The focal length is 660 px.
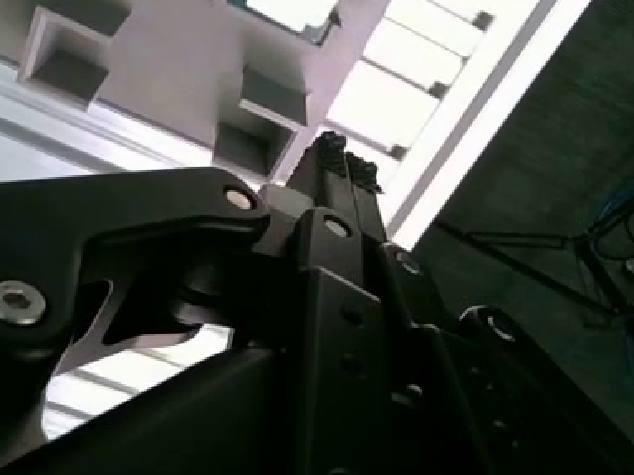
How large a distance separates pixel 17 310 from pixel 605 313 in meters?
1.14

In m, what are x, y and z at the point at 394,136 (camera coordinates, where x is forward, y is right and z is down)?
(0.355, 0.041, -0.054)

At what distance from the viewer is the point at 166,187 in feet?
0.35

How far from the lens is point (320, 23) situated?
0.30 meters

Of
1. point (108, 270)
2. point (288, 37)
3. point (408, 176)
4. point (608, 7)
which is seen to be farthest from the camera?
point (608, 7)

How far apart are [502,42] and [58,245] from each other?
11.50 inches

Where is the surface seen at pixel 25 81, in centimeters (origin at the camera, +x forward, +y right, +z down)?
(28.1, -12.8, -6.9)

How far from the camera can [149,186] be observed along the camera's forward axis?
104mm

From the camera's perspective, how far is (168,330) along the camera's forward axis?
110 mm

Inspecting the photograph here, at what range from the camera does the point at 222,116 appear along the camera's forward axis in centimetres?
33.8

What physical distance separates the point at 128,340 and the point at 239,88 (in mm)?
244

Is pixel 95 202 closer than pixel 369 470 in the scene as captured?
No

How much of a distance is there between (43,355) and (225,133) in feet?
0.90

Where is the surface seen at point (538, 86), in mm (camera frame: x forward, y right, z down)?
(1225, 408, -278)

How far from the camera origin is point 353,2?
30.7 cm

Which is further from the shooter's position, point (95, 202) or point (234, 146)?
point (234, 146)

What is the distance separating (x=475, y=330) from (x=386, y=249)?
0.02 m

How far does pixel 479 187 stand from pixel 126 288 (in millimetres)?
1296

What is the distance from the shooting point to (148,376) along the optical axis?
0.44 m

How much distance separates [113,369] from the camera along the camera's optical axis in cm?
44.1

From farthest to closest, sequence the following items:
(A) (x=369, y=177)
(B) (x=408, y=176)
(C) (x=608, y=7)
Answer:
1. (C) (x=608, y=7)
2. (B) (x=408, y=176)
3. (A) (x=369, y=177)

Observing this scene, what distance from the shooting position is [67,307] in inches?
2.95

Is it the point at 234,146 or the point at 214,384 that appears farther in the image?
the point at 234,146
